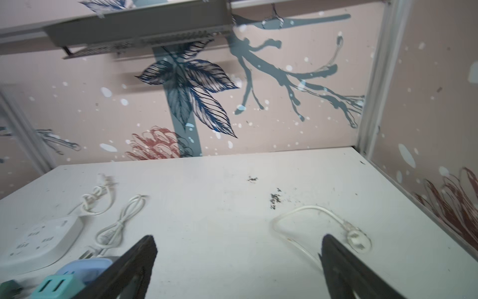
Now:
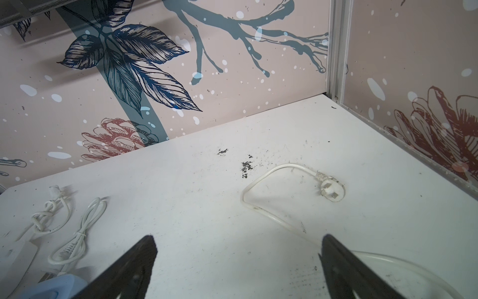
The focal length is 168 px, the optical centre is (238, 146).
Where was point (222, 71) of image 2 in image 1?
[263, 108]
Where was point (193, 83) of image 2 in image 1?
[236, 113]
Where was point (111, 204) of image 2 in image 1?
[148, 203]
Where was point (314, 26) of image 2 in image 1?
[352, 88]
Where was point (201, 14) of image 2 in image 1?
[257, 61]
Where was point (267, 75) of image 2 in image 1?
[302, 120]
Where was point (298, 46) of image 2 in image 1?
[334, 101]
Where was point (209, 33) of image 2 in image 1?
[260, 77]
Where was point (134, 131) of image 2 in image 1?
[175, 142]
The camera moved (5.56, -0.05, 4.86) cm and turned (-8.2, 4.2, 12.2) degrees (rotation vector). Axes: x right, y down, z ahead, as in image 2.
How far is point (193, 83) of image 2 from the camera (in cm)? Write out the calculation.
Same point in image 1: (236, 113)
Lens distortion: small
Corrected for the turn = (236, 113) rotated by (8.2, -4.2, -12.2) degrees = (214, 90)
Parallax in x = 214 - 193 = 21 px
Pixels from centre = 214 - 238 = -24 px
Depth = (focal length * move right - pixels from centre * move ahead) / parallax = (168 * 5.56 - (-24) * 4.86) / 21 = (934.08 - (-116.64)) / 21 = 1050.72 / 21 = 50.0 cm
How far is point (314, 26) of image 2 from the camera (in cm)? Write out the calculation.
Same point in image 1: (352, 88)
Lens distortion: small, but non-square pixels can throw off triangulation
Depth ~ 46.0 cm
